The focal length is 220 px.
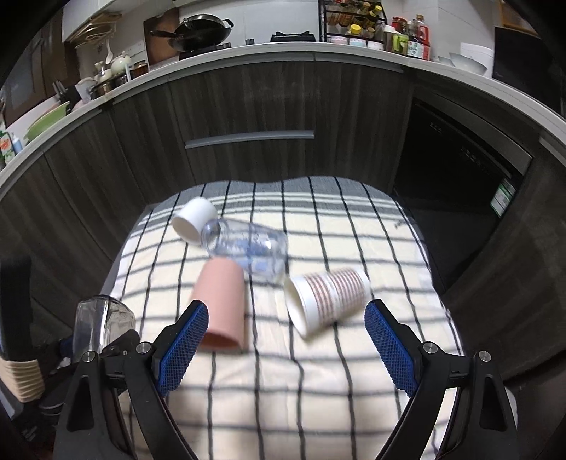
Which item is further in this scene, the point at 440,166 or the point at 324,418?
the point at 440,166

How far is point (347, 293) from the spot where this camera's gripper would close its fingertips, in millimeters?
129

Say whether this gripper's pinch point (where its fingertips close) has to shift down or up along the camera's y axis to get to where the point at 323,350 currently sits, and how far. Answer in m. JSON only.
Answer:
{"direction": "down", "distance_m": 0.095}

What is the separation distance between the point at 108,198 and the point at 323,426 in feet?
3.849

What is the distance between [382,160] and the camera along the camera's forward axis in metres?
0.907

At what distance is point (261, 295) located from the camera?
300mm

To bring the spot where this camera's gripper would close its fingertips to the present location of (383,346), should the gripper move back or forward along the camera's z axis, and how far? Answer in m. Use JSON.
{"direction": "back", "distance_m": 0.043}

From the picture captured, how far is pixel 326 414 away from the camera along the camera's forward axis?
0.615 ft

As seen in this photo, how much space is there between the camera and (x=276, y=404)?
0.198 m

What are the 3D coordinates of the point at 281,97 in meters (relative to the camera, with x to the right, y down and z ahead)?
(-0.021, -0.572, 0.722)

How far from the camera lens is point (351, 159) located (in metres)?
0.921

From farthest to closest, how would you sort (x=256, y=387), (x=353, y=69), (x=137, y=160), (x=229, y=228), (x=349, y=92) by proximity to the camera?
1. (x=137, y=160)
2. (x=349, y=92)
3. (x=353, y=69)
4. (x=229, y=228)
5. (x=256, y=387)

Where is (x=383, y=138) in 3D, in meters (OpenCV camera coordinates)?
(0.431, -0.466, 0.823)

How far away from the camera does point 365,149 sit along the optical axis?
0.877 meters

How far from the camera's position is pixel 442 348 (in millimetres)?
219

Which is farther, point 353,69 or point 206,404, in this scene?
point 353,69

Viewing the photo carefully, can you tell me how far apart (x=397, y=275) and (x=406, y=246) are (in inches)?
2.78

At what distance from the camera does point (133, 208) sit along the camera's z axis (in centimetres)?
99.7

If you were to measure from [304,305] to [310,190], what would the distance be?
297 mm

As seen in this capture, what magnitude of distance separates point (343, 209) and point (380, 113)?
2.111 ft

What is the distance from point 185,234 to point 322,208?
258 mm

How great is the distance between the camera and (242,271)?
0.933ft

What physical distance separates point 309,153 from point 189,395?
3.115 ft

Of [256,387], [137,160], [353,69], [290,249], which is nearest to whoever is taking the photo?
[256,387]

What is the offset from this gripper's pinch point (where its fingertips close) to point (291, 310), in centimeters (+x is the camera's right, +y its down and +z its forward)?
(0.5, 5.3, 15.0)

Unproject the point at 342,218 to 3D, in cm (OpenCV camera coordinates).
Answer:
(10.5, -4.7, 39.5)

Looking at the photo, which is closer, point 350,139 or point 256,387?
point 256,387
